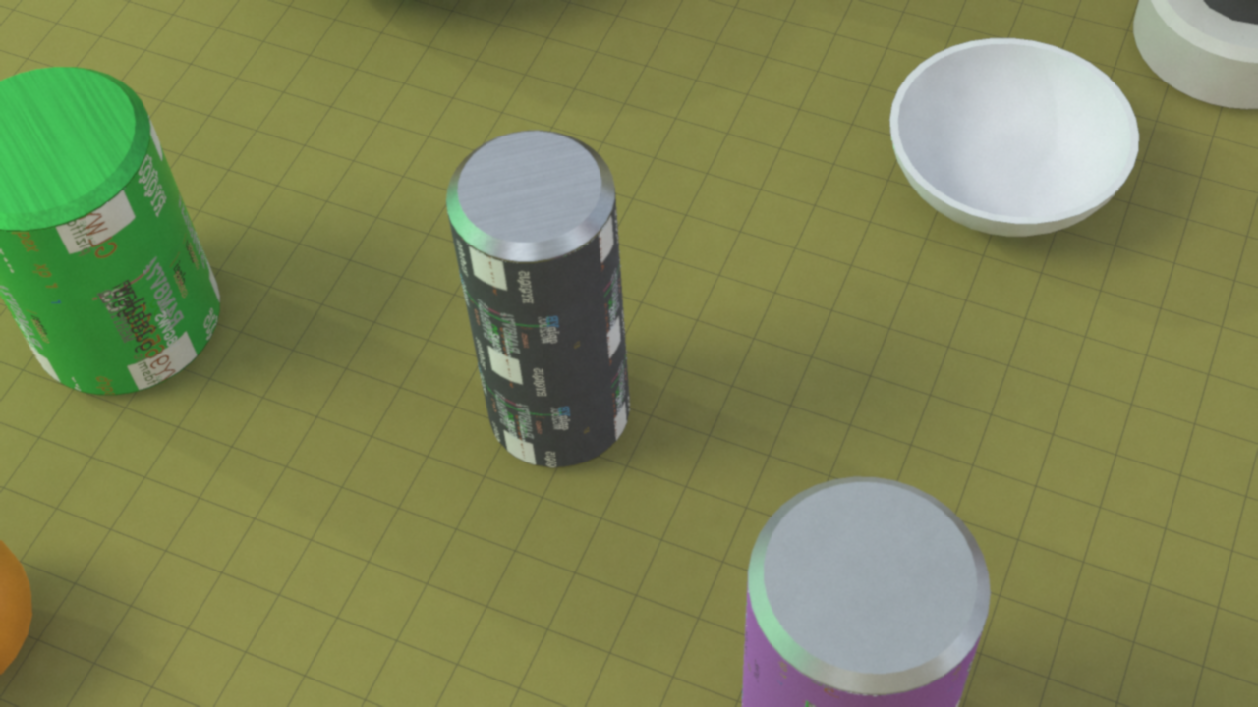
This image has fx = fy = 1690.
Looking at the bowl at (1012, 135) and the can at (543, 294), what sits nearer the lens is the can.
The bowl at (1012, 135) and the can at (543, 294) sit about 262 mm from each other.
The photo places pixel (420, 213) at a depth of 695 mm.
